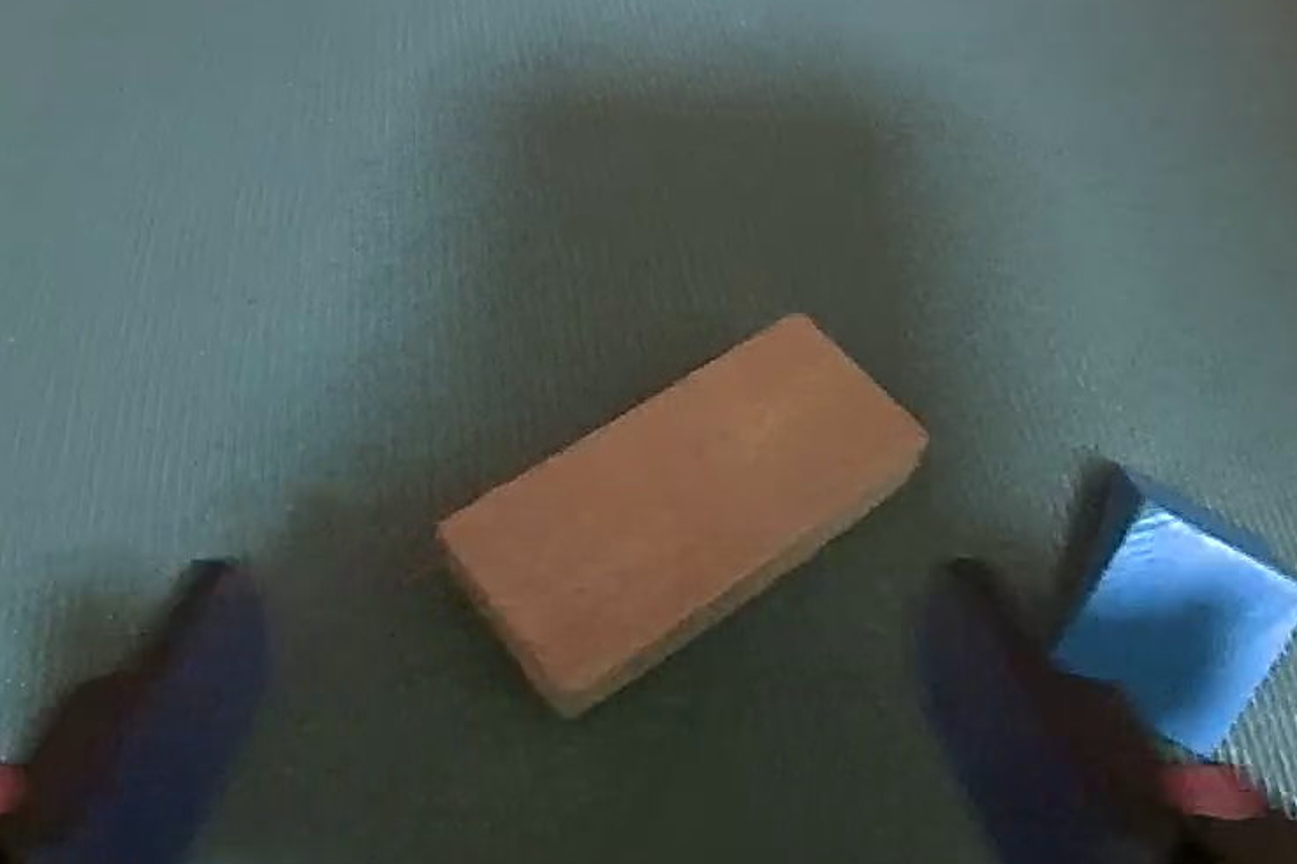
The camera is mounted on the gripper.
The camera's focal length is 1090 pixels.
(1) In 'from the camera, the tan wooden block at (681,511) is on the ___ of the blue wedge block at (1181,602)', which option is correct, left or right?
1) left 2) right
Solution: 1) left
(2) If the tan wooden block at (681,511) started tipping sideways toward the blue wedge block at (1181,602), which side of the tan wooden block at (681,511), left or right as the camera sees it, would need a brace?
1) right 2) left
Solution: 1) right
